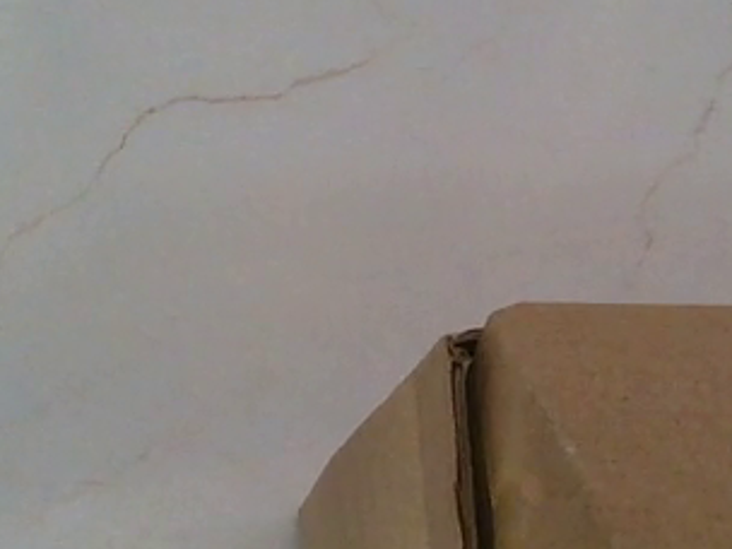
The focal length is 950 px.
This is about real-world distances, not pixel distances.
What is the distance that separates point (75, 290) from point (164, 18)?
0.312 feet

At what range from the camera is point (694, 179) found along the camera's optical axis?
0.317 metres

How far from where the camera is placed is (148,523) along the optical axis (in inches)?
9.58

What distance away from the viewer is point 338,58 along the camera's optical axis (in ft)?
1.038

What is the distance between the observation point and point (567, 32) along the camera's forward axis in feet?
1.106

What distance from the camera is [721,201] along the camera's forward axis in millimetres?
315

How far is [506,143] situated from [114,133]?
0.119m

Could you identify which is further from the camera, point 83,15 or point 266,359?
point 83,15

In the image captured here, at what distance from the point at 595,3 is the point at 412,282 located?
0.448 feet

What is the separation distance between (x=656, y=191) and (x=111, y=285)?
0.569ft

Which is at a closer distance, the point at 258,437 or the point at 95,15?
the point at 258,437

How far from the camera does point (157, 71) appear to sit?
0.304 meters

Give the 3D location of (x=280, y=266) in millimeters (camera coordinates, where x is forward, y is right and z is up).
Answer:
(281, -23, 2)

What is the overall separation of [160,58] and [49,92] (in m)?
0.033

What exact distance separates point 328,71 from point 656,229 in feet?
0.384

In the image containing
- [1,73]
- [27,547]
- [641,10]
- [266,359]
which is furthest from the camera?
[641,10]

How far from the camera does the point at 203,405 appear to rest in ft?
0.850

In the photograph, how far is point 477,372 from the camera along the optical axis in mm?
106

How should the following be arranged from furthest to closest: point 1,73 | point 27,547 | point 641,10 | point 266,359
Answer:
1. point 641,10
2. point 1,73
3. point 266,359
4. point 27,547

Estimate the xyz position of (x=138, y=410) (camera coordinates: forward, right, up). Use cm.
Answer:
(25.6, -5.8, -3.6)

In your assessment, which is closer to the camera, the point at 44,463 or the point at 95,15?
the point at 44,463

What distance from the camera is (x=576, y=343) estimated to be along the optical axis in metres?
0.103

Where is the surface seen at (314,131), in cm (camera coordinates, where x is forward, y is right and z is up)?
(30.3, -1.5, 4.3)
